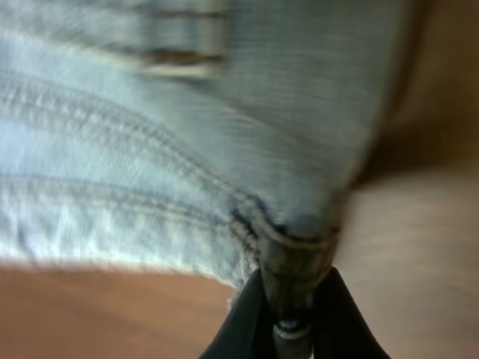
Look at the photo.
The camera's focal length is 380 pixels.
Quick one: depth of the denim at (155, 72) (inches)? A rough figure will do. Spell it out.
five inches
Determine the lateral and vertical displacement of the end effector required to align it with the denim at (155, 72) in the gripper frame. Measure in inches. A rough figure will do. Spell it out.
left two inches / up two inches
